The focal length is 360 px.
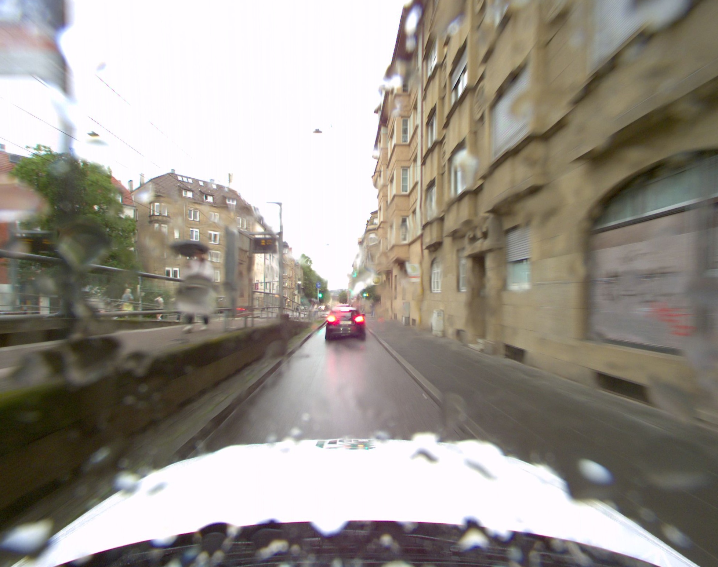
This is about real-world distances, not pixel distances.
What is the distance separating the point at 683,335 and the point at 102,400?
22.0 ft

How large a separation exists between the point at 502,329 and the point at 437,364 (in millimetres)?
2535

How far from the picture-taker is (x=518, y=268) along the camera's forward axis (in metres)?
9.51

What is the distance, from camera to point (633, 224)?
574 cm

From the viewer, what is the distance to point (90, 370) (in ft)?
8.97

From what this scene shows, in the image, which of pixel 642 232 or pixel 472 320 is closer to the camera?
pixel 642 232

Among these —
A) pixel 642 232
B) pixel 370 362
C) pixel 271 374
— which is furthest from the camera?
pixel 370 362

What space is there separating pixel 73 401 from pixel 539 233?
8.36 meters

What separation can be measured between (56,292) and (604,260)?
7512 millimetres

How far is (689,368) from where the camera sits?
4.62m

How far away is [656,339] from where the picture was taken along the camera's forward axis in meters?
5.24

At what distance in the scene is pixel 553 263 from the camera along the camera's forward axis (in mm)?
7413

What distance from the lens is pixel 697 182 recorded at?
4711 mm

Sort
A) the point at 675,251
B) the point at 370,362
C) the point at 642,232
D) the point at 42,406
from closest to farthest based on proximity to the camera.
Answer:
the point at 42,406
the point at 675,251
the point at 642,232
the point at 370,362

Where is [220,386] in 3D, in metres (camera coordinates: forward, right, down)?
(5.86, -2.37, 1.74)

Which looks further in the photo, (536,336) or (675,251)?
(536,336)

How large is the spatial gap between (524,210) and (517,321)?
260 centimetres

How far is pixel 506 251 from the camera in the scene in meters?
9.77

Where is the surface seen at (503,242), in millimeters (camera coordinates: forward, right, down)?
(9751, 3803, -1044)

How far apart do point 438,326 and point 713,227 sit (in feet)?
36.2

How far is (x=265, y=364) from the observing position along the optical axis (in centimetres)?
812

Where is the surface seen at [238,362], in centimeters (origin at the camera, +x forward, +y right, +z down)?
(697, -245, 157)
